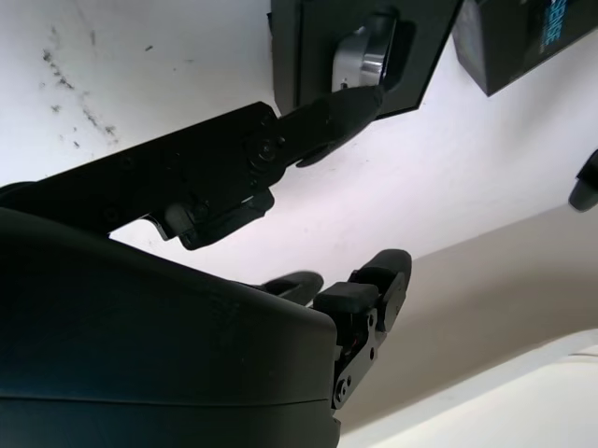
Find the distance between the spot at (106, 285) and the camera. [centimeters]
The spot at (106, 285) sits about 5.2 centimeters away.
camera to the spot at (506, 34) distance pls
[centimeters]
Looks like 20.5 centimeters.
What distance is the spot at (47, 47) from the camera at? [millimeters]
Maybe 166 millimeters.
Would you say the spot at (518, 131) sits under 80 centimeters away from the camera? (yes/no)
Yes
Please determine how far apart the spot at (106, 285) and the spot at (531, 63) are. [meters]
About 0.278 meters.
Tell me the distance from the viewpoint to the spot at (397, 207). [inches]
Depth: 18.8 inches.
